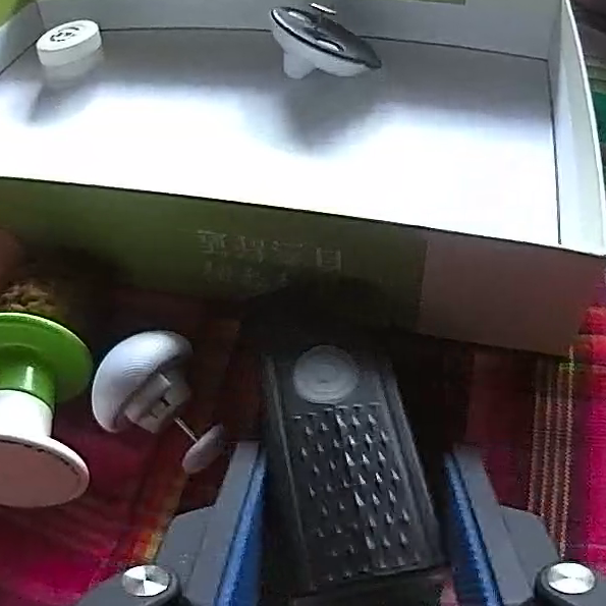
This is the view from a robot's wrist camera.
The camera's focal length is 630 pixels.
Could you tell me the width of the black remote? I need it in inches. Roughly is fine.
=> 1 in, roughly.
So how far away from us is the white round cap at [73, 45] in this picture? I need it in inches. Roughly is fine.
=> 8 in, roughly.
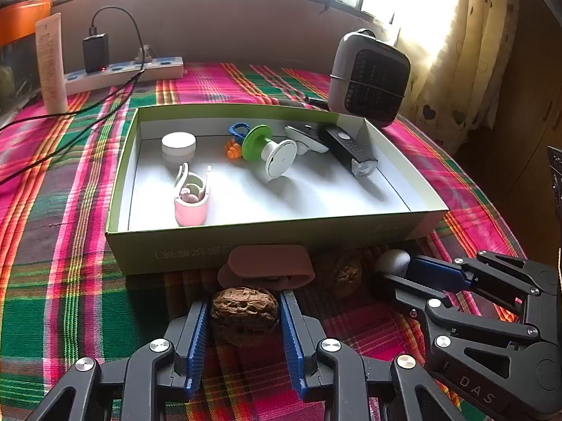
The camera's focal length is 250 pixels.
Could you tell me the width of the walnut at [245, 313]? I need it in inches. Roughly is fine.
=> 1 in, roughly.
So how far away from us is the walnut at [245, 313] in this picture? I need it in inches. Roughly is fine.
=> 4 in, roughly.
